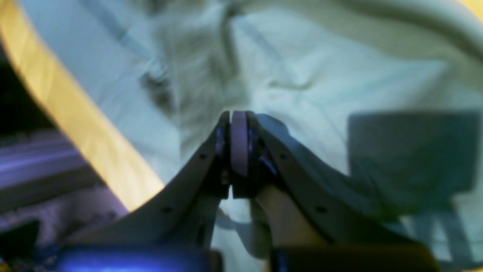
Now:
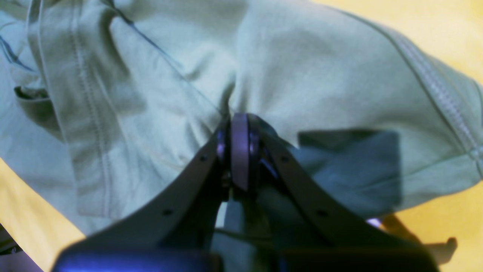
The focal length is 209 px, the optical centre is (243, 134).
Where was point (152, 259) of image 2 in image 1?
on the gripper
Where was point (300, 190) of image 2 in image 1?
on the gripper
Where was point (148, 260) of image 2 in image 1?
on the gripper
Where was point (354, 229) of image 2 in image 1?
on the gripper
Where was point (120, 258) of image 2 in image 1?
on the gripper
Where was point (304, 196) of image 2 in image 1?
on the gripper
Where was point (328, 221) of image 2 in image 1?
on the gripper
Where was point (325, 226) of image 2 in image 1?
on the gripper
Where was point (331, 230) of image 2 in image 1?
on the gripper
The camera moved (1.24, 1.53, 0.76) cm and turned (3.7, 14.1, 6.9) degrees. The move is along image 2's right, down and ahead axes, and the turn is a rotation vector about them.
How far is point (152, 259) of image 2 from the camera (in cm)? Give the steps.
Same point in image 1: it moves with the camera, so can't triangulate
Depth ~ 3.6 cm
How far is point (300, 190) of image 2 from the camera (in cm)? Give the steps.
Same point in image 1: it moves with the camera, so can't triangulate
Depth ~ 7.0 cm
